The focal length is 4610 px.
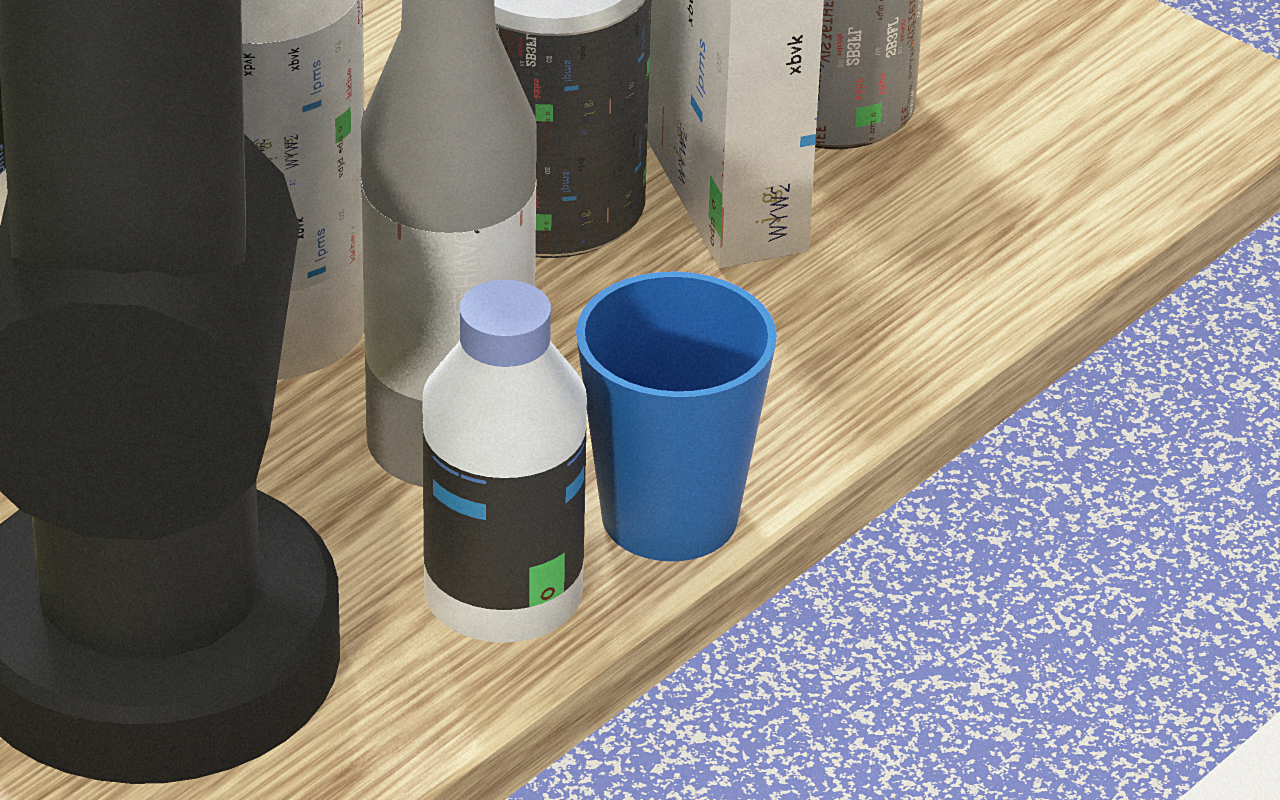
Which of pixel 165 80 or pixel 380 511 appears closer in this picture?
pixel 165 80

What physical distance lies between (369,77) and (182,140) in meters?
0.45

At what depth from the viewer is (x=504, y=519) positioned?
5.058 ft

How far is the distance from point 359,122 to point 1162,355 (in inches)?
63.29

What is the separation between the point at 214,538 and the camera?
4.906ft

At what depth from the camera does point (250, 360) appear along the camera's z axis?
4.663 ft

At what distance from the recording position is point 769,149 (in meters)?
1.71

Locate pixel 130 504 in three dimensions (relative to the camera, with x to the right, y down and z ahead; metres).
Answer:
(-0.160, 0.033, 1.452)

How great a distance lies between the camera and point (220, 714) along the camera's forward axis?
1.50 metres

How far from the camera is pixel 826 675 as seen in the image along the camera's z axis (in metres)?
2.92

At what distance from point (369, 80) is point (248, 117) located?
22.6 centimetres

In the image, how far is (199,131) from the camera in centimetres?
139.2

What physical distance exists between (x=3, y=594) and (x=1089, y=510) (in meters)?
1.60

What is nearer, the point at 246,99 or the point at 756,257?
the point at 246,99

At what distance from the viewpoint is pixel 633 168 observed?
1.73 metres

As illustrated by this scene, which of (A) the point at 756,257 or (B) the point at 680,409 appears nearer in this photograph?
(B) the point at 680,409

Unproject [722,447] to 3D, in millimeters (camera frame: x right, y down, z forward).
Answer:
(28, 16, 1576)
